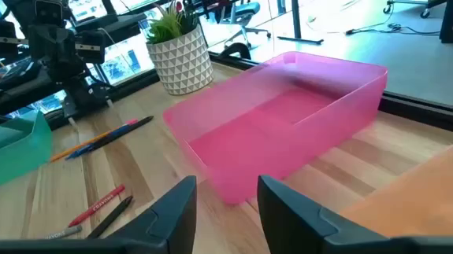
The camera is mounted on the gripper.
If the wrist turned the camera away from the red crayon, would it be turning right or left? Answer in JSON.
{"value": "right"}
I want a half-size crop that includes the red crayon. Which half do I discard, left or right? Answer in JSON.
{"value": "right"}
